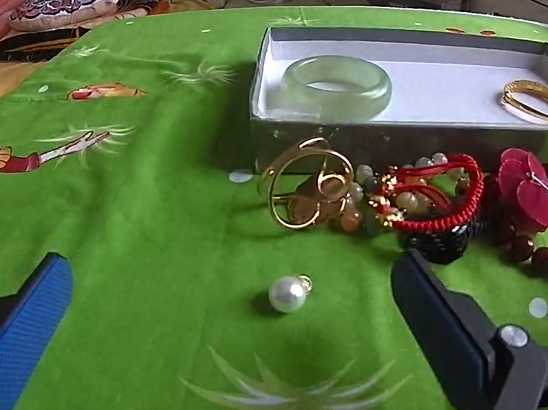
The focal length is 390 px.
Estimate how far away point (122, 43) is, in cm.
44.8
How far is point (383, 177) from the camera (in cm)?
17.9
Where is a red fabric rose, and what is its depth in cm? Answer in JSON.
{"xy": [533, 205], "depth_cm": 13.4}
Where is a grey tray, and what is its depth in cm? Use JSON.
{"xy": [449, 80], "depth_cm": 29.0}
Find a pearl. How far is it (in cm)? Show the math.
Location: (287, 294)
Endpoints: (268, 295), (308, 293)
Size in pixels = √((308 − 268)² + (295 − 293)²) = 40 px
Physical size ≈ 1.4 cm
Depth = focal length × physical size ÷ size in pixels = 390 × 1.4 ÷ 40 = 13.7 cm
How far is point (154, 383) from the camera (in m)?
0.114
